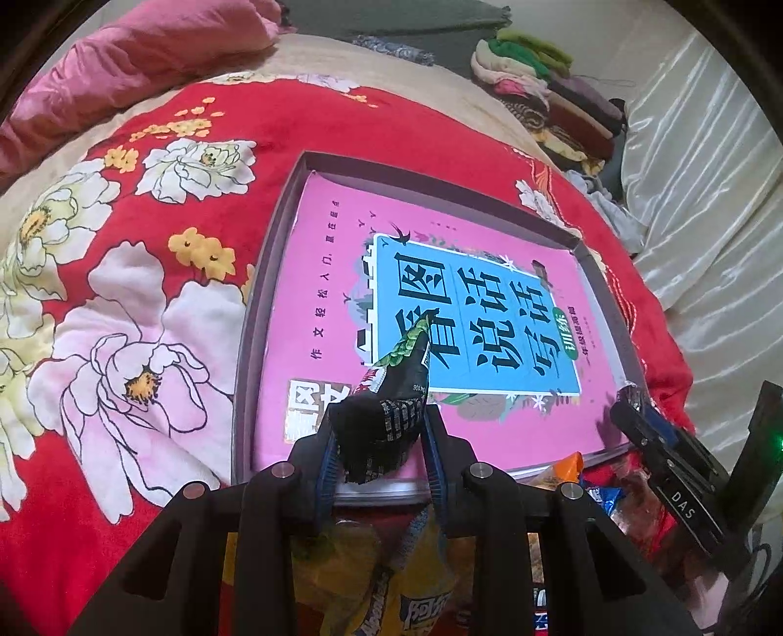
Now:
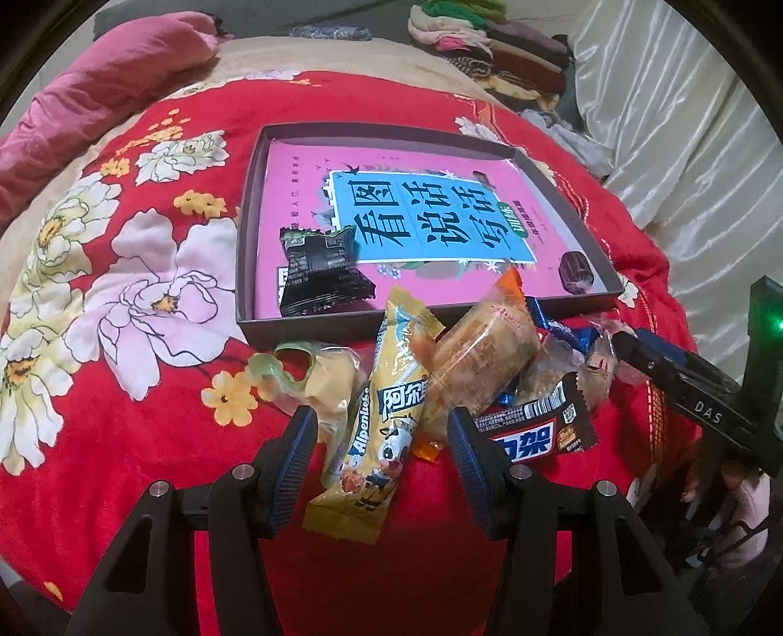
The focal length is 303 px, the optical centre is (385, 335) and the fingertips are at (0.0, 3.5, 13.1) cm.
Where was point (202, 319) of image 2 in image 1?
[187, 426]
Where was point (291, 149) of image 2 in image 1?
[332, 189]
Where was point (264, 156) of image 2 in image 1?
[297, 192]
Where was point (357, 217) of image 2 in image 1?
[400, 315]
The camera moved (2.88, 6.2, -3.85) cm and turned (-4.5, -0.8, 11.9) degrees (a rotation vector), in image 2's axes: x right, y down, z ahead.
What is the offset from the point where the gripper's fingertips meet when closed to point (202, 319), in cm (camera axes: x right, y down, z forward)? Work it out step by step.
Match in image 1: (187, 426)
Lens distortion: too large to triangulate
Depth ≈ 15.9 cm
Right of the camera ≈ -11.0 cm
Down from the camera ≈ -1.0 cm
Offset = (right, down, depth) − fingertips = (-11.0, -1.0, 15.9) − (0.0, 3.5, 13.1) = (-11.0, -4.5, 2.8) cm
Between the fingers? no
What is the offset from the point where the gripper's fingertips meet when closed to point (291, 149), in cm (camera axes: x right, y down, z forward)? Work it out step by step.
Match in image 1: (332, 189)
Lens distortion: too large to triangulate
Depth ≈ 24.5 cm
Right of the camera ≈ -9.1 cm
Down from the camera ≈ -18.2 cm
Offset = (right, down, depth) − fingertips = (-9.1, -18.2, 24.5) − (0.0, 3.5, 13.1) = (-9.1, -21.7, 11.4) cm
Between the fingers? no
